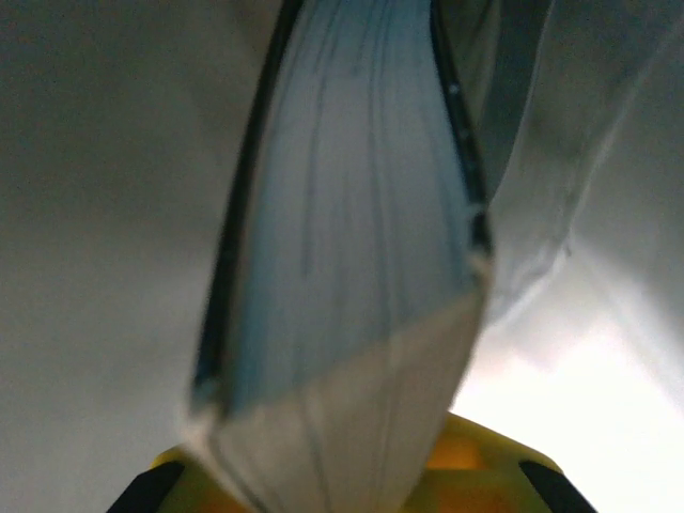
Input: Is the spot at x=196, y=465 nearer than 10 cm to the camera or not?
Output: Yep.
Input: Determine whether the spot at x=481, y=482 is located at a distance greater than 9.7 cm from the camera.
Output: Nope.
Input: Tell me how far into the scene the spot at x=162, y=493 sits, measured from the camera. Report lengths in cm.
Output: About 5.6 cm.
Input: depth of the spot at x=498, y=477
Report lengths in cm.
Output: About 5.8 cm.
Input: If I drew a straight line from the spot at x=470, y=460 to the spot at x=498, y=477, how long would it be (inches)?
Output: About 0.2 in.
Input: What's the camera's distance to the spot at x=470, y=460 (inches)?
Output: About 2.5 in.
